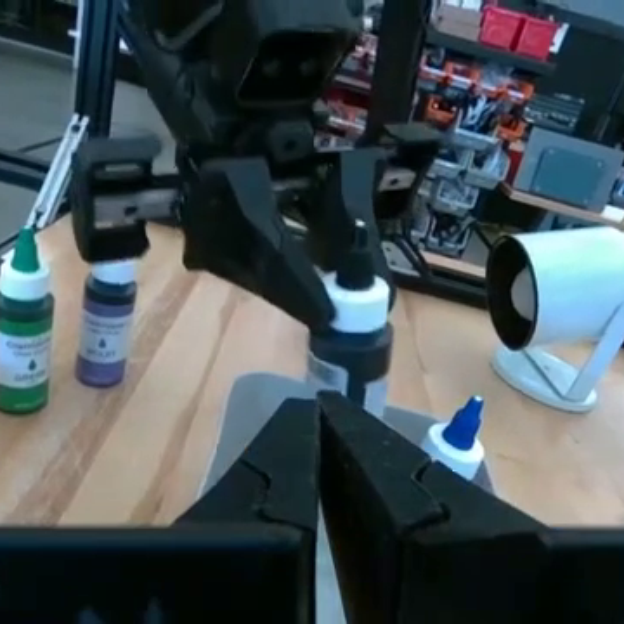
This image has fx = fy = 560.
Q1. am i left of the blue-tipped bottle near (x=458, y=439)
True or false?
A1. true

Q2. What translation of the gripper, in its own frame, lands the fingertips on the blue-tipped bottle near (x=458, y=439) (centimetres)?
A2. right by 7.9 cm, down by 8.8 cm and forward by 12.9 cm

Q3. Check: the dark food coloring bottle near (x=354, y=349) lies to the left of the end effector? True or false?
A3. false

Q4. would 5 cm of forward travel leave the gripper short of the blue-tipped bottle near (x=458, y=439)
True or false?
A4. true

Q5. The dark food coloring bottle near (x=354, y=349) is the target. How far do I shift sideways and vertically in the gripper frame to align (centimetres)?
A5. right by 2.5 cm and down by 3.4 cm

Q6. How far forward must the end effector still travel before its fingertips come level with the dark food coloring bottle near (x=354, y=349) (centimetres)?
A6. 11.0 cm

